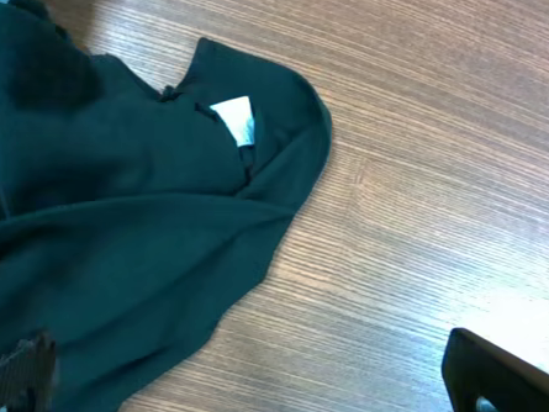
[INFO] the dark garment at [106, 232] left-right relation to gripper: Left.
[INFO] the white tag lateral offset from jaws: Left by 0.01 m.
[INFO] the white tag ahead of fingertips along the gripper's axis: 0.16 m.
